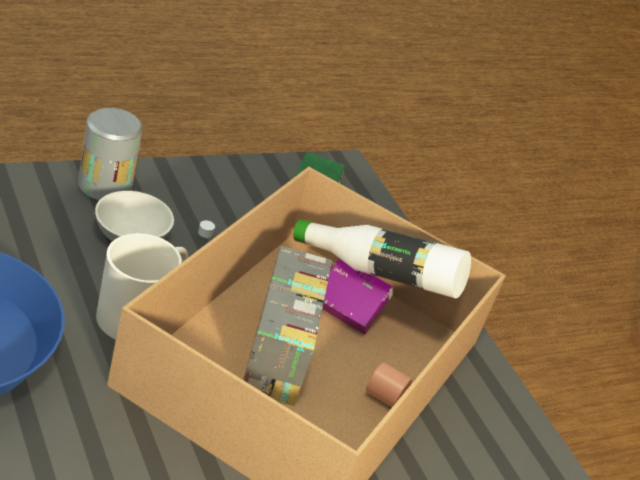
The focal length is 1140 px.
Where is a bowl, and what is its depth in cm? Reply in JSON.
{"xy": [133, 215], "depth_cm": 153.6}
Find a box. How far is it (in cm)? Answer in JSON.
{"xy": [288, 325], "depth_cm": 130.4}
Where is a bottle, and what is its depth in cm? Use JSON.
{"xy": [392, 255], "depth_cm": 142.2}
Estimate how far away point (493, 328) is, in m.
3.079
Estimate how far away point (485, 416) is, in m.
1.414
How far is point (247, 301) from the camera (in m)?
1.467
